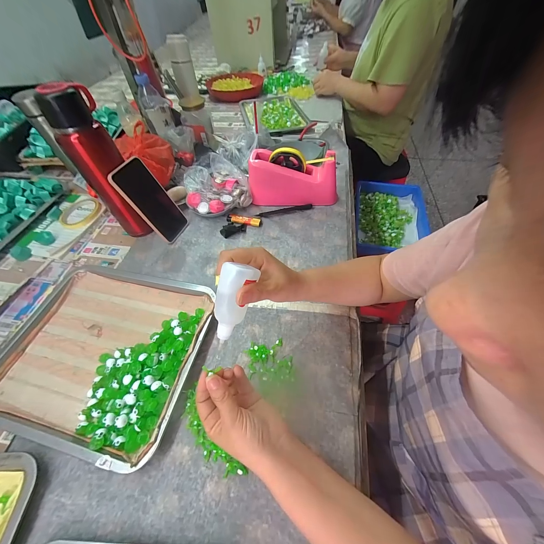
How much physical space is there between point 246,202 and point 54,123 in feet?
1.090

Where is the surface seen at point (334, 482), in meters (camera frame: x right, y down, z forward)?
(0.064, 0.216, 0.241)

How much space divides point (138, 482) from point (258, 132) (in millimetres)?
730

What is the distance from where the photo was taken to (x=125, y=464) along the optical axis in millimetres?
281

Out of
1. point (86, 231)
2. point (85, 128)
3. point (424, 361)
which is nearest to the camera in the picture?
point (424, 361)

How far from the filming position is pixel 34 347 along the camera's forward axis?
1.277 feet

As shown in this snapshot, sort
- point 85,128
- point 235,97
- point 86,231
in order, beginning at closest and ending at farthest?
point 85,128
point 86,231
point 235,97

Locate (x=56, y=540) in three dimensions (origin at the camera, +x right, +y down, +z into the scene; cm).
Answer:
(-22.8, 28.5, 24.9)

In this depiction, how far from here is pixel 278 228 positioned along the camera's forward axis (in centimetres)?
52.0

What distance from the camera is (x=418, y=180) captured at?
1.669 metres

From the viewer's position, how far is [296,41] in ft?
4.565

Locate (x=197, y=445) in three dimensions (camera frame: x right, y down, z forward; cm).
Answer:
(-9.6, 22.4, 30.3)

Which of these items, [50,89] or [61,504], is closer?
[61,504]

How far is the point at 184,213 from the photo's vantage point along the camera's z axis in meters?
0.559

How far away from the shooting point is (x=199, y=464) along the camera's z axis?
11.56 inches

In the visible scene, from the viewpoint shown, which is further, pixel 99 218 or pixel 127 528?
pixel 99 218

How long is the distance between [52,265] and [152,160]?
309mm

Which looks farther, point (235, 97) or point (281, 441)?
point (235, 97)

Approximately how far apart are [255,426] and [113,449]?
19.8 cm

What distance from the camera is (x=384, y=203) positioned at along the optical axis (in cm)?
91.0

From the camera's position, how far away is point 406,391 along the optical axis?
28.3 centimetres

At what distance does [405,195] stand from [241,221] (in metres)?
0.739

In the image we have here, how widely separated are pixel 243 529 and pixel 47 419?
300mm
